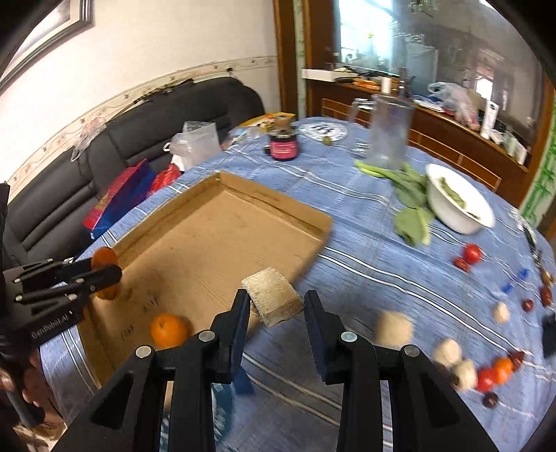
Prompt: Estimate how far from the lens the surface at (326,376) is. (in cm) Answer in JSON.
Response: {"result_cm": 6.1}

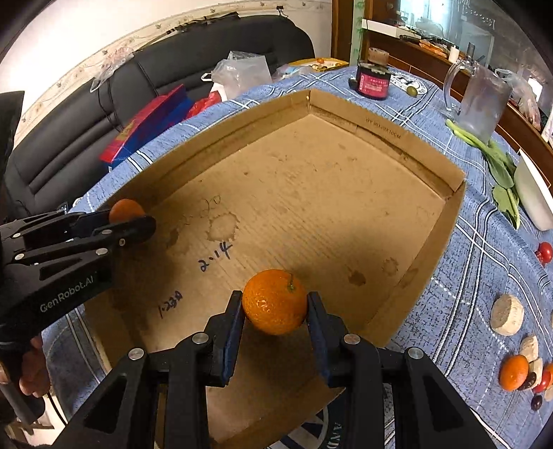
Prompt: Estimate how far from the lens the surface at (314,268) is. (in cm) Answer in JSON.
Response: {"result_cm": 14.2}

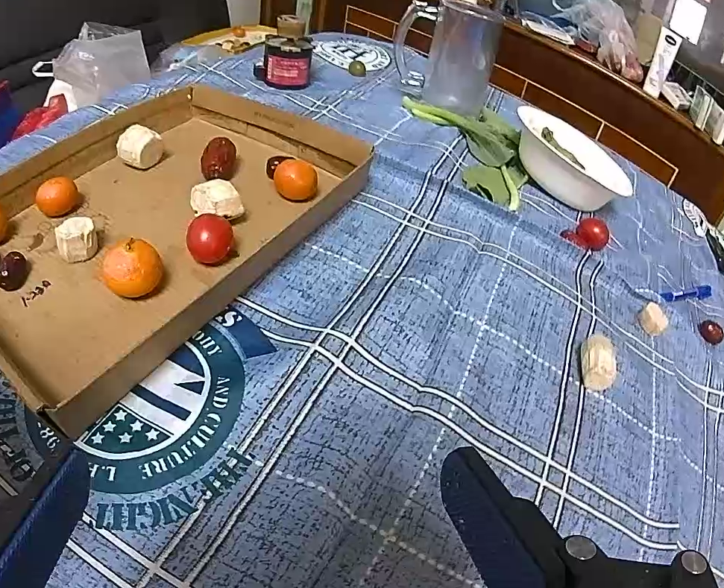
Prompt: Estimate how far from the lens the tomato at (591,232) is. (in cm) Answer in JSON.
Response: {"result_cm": 39.6}

